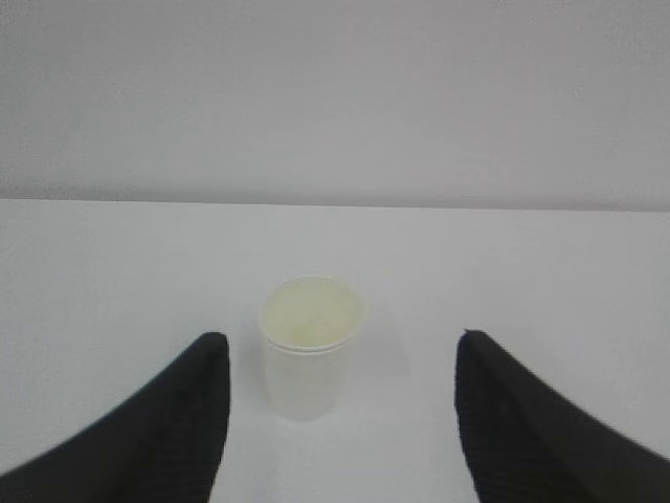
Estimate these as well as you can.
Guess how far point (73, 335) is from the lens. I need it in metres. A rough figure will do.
0.40 m, roughly.
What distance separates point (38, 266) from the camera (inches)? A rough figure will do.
About 18 in.
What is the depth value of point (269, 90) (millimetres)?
Looks like 518 mm.
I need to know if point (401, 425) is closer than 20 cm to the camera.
no
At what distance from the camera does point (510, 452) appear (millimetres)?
It's roughly 87 mm from the lens.
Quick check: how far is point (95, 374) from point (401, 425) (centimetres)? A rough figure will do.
Estimated: 22 cm.
